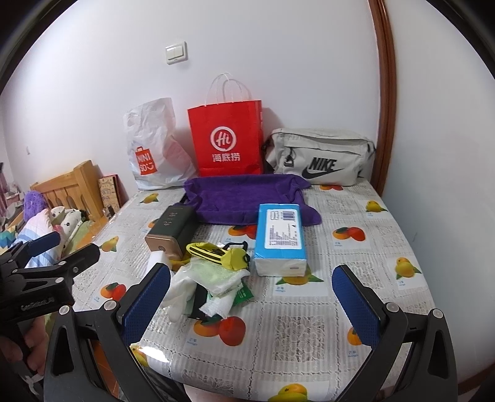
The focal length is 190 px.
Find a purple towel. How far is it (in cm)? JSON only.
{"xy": [247, 198], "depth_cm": 56.2}
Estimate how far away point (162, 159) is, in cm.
56.5
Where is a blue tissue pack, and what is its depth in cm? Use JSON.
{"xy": [280, 238], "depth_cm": 33.9}
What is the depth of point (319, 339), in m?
0.227
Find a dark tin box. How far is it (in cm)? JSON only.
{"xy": [172, 229], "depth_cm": 37.1}
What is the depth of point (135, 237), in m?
0.447
